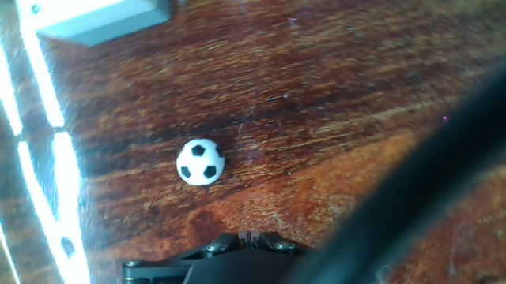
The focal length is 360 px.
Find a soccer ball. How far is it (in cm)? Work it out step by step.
Position in the image: (201, 160)
Edges: (176, 162), (224, 162)
Size in the image = 224 - 176 = 48 px
True size ≈ 3.5 cm
Depth = focal length × true size / size in the image = 360 × 3.5 / 48 = 26.2 cm
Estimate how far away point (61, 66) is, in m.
0.283
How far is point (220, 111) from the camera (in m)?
0.287
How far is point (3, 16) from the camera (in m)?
0.279
